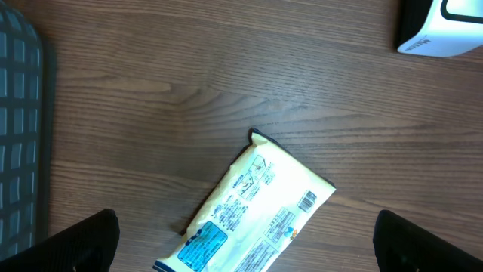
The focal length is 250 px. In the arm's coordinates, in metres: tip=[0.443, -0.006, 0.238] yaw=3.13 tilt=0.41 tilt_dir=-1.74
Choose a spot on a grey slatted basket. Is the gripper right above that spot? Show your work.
Grey slatted basket: at (27, 56)
Spot straight below the gripper: (229, 151)
Offset right in the picture ≈ -0.213 m
Offset up in the picture ≈ 0.108 m
Picture right, in the arm's axes = (cos(yaw), sin(yaw)) = (cos(3.13), sin(3.13)) = (-1.000, 0.012)
Picture up, in the arm's axes = (-sin(yaw), cos(yaw)) = (-0.012, -1.000)
Move = offset right * picture right + offset up * picture up = -0.213 * (-1.000, 0.012) + 0.108 * (-0.012, -1.000) = (0.212, -0.111) m
Target = tip + move = (0.443, -0.006) + (0.212, -0.111) = (0.655, -0.117) m
Length of the move = sqrt(0.212^2 + (-0.111)^2) = 0.239 m
Lined up (within 0.02 m)? 0.239 >= 0.02, so no
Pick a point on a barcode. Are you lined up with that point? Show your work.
Barcode: at (307, 202)
Spot straight below the gripper: (229, 151)
Offset right in the picture ≈ 0.099 m
Offset up in the picture ≈ -0.060 m
Picture right, in the arm's axes = (cos(yaw), sin(yaw)) = (cos(3.13), sin(3.13)) = (-1.000, 0.012)
Picture up, in the arm's axes = (-sin(yaw), cos(yaw)) = (-0.012, -1.000)
Move = offset right * picture right + offset up * picture up = 0.099 * (-1.000, 0.012) + (-0.060) * (-0.012, -1.000) = (-0.098, 0.061) m
Target = tip + move = (0.443, -0.006) + (-0.098, 0.061) = (0.345, 0.055) m
Length of the move = sqrt((-0.098)^2 + 0.061^2) = 0.115 m
Lined up (within 0.02 m)? 0.115 >= 0.02, so no
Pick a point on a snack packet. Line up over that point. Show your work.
Snack packet: at (269, 195)
Spot straight below the gripper: (229, 151)
Offset right in the picture ≈ 0.052 m
Offset up in the picture ≈ -0.053 m
Picture right, in the arm's axes = (cos(yaw), sin(yaw)) = (cos(3.13), sin(3.13)) = (-1.000, 0.012)
Picture up, in the arm's axes = (-sin(yaw), cos(yaw)) = (-0.012, -1.000)
Move = offset right * picture right + offset up * picture up = 0.052 * (-1.000, 0.012) + (-0.053) * (-0.012, -1.000) = (-0.051, 0.054) m
Target = tip + move = (0.443, -0.006) + (-0.051, 0.054) = (0.392, 0.048) m
Length of the move = sqrt((-0.051)^2 + 0.054^2) = 0.074 m
Already lined up (within 0.02 m)? 0.074 >= 0.02, so no
